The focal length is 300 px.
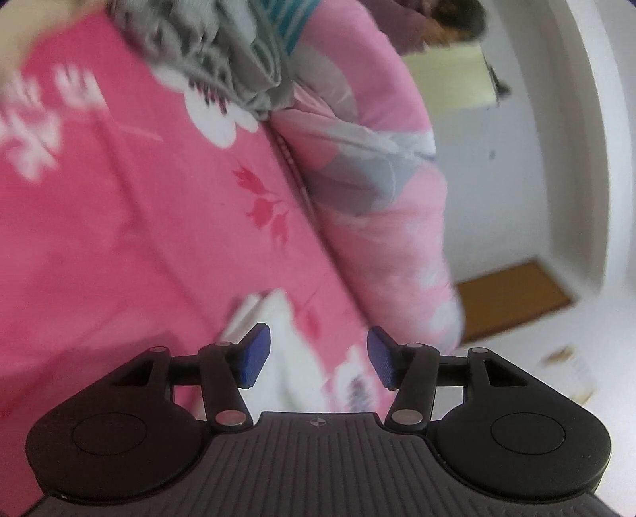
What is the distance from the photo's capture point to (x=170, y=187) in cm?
19.5

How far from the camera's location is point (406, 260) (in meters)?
0.570

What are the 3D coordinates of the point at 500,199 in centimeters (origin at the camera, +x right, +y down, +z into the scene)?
(162.9, -56.4, 227.9)

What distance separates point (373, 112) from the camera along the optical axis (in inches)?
17.27

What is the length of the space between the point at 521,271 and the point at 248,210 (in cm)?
290.5

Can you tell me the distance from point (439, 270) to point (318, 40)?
0.569 m

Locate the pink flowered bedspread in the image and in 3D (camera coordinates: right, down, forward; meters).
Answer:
(119, 223), at (-0.111, -0.022, 0.138)

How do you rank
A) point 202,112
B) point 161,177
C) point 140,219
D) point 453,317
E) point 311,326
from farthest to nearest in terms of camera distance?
point 453,317 > point 311,326 > point 202,112 > point 161,177 > point 140,219

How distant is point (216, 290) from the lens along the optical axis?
22.2cm

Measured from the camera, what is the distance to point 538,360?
5.155ft

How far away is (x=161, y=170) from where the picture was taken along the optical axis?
18.6 cm

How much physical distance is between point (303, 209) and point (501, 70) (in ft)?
8.081

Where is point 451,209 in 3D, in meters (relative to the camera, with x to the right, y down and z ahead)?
(1.159, -0.463, 2.399)

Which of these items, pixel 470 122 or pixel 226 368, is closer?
pixel 226 368

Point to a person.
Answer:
(449,24)

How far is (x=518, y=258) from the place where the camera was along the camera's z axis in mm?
2496

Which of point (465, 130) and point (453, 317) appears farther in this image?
point (465, 130)

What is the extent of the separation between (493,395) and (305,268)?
393mm

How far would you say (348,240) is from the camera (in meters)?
0.548

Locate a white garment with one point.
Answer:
[284,349]
